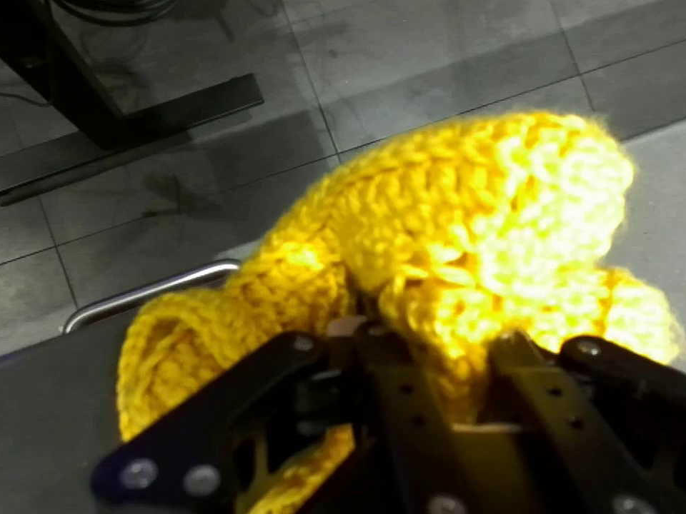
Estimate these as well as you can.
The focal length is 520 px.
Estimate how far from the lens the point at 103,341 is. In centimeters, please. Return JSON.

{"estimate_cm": 16.7}

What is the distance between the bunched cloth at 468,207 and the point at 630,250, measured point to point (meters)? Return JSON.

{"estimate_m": 0.106}

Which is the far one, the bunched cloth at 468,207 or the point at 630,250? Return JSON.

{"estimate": "point at 630,250"}

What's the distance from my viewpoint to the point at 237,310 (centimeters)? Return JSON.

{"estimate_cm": 14.0}

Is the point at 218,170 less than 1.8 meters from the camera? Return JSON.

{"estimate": true}

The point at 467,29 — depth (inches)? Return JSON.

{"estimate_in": 45.3}

